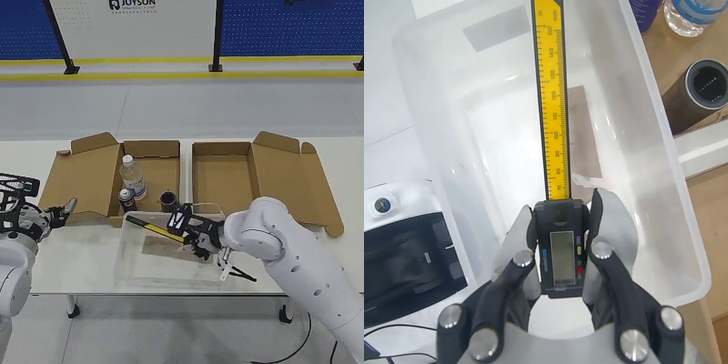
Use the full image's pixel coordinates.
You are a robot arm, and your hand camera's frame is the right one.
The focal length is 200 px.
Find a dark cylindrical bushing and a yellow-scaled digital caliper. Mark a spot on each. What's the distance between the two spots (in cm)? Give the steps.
Dark cylindrical bushing: pixel (702, 92), depth ≈ 19.6 cm
Yellow-scaled digital caliper: pixel (551, 123), depth ≈ 11.1 cm
Offset across the image ≈ 16.8 cm
Depth offset = 19.6 − 11.1 = 8.5 cm
Straight-line distance = √(offset across the image² + depth offset²) = √(16.8² + 8.5²) = 18.8 cm
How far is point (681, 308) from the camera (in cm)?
24.9
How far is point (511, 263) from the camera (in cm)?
8.6
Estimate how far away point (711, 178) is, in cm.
25.1
